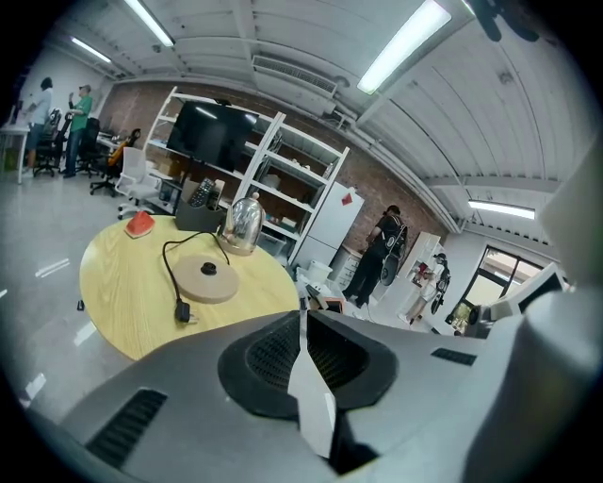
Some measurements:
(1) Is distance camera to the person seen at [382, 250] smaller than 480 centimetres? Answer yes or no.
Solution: Yes.
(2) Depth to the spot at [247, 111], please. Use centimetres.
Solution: 119.8 centimetres.
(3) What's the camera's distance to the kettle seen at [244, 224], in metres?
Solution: 0.463 metres.
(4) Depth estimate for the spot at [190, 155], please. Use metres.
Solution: 1.324 metres.
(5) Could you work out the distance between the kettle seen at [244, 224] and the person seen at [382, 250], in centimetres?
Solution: 208.8 centimetres.
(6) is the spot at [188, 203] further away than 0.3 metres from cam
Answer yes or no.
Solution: Yes.
